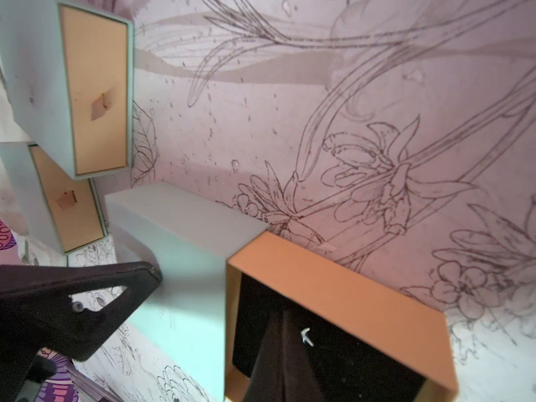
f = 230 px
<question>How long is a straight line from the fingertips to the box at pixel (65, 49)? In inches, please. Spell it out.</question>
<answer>Six inches.</answer>
